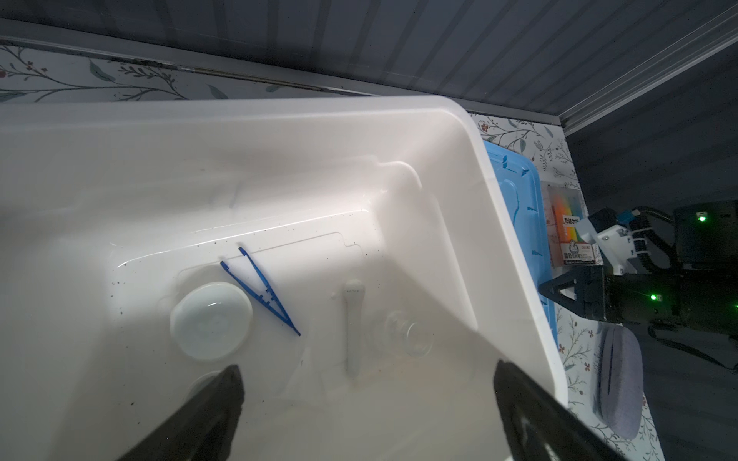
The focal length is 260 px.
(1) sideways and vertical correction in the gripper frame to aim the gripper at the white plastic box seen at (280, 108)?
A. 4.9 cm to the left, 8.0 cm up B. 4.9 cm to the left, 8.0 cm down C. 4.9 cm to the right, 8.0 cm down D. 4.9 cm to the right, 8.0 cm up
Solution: A
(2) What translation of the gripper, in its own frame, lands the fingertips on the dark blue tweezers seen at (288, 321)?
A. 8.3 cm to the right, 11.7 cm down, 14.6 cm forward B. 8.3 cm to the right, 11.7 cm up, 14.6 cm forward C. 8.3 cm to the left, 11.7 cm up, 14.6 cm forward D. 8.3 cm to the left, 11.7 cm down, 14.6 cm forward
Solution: D
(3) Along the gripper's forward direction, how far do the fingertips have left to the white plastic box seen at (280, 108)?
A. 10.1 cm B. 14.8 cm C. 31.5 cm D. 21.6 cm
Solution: A
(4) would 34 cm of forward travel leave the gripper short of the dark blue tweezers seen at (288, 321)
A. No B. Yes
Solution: A
